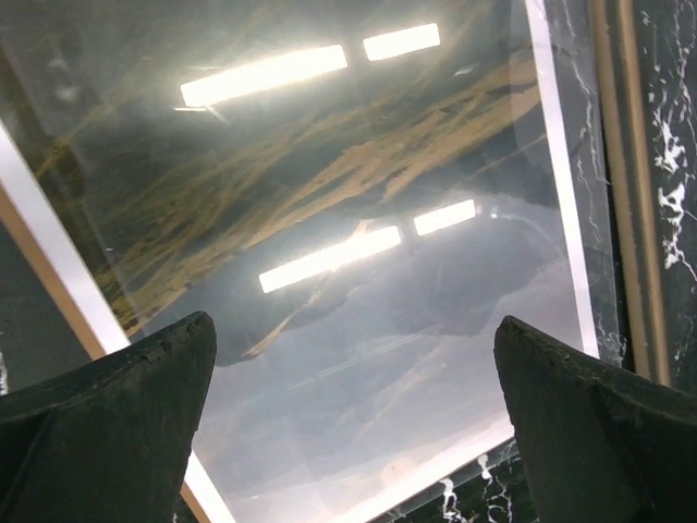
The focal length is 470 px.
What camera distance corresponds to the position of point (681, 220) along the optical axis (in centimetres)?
35.7

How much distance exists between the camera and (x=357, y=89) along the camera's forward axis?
9.90 inches

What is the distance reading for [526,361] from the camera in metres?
0.120

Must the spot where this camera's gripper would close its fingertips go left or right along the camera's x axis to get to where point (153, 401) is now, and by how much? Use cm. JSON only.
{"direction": "left", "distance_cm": 4.5}

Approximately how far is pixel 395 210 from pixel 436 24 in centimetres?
10.4

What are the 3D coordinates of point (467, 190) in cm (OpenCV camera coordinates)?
(7.4, -4.4, 28.8)

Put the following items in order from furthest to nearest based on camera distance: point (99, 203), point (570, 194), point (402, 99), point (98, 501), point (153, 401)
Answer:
point (570, 194)
point (402, 99)
point (99, 203)
point (153, 401)
point (98, 501)

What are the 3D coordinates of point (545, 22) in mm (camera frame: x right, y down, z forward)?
(117, -142, 276)

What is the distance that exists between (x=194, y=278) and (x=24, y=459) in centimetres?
18.8

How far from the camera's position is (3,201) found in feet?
0.704

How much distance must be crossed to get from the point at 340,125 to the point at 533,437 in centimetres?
18.8

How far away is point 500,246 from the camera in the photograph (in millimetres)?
306

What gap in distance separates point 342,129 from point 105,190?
12.2cm

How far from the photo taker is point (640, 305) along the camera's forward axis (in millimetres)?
366

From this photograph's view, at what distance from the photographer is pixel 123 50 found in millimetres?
214

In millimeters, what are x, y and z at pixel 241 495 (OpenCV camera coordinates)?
(-66, 145, 291)

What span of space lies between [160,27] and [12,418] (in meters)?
0.202

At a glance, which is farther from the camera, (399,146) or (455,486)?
(455,486)

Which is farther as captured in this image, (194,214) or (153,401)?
(194,214)

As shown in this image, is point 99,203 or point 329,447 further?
point 329,447

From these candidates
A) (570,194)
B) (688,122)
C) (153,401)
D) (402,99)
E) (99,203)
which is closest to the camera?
(153,401)

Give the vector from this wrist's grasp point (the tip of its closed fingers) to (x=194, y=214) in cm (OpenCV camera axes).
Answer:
(-8.0, -4.3, 9.2)

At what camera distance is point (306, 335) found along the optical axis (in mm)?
278

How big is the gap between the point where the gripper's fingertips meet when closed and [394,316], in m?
0.148

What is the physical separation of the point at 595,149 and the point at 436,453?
0.239 m

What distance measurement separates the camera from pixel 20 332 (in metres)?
0.230

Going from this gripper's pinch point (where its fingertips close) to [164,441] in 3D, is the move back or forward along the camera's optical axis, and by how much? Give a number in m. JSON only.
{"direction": "back", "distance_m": 0.038}
